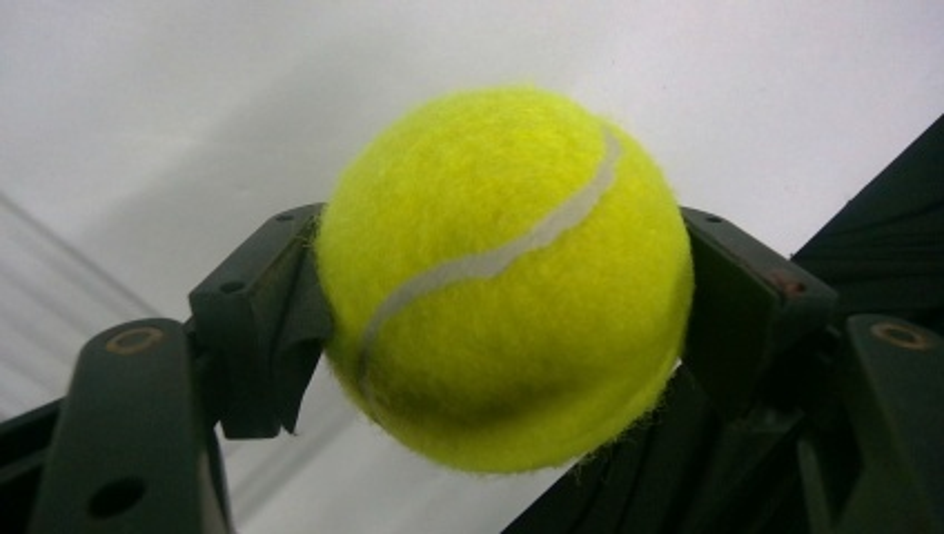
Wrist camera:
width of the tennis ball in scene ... 6.6 cm.
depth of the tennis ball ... 7.6 cm.
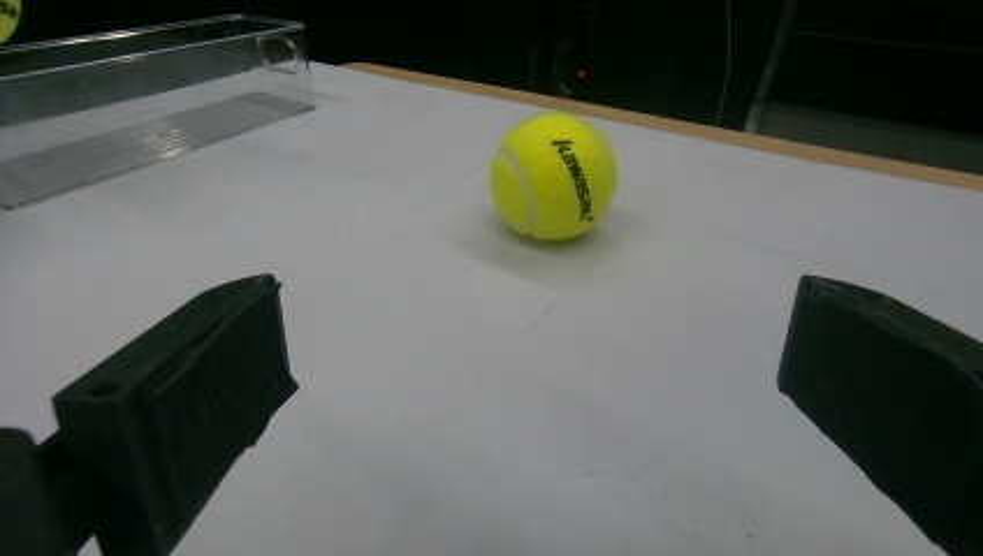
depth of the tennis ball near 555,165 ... 24.0 cm.
